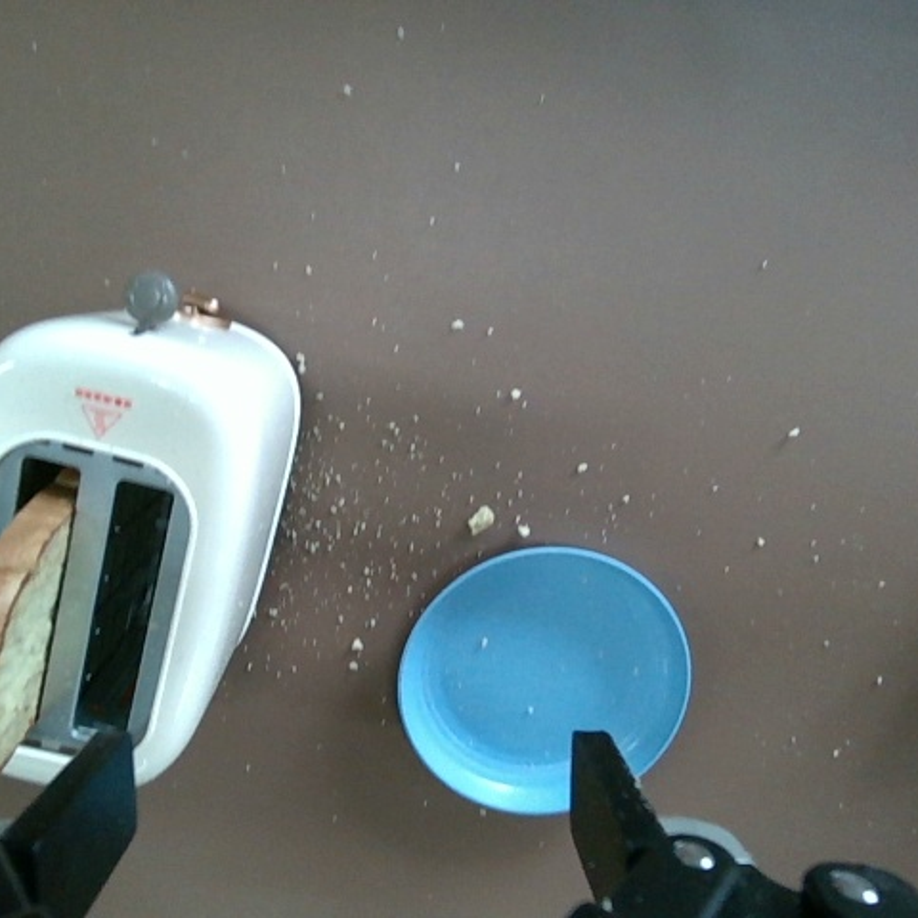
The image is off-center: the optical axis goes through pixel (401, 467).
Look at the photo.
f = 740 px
**Question:** Relative to the point where the closed fingertips meet, find the position of the toaster along the camera axes x right, y down, z forward. Give the answer in centimeters.
**Answer:** (-9.0, -9.0, 14.5)

